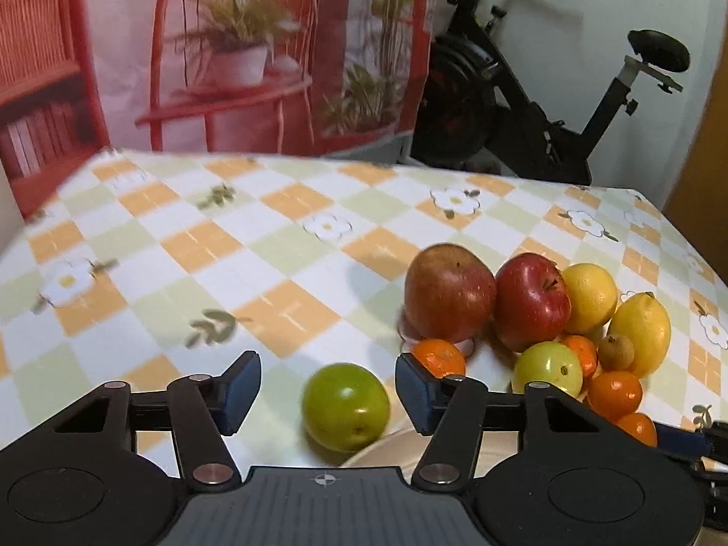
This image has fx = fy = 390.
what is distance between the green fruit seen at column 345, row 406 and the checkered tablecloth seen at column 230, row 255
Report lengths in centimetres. 17.7 centimetres.
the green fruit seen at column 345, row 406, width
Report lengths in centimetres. 4.4 centimetres.
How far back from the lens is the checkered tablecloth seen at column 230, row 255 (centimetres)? 30.7 centimetres.
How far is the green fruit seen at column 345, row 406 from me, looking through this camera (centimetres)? 17.2 centimetres.
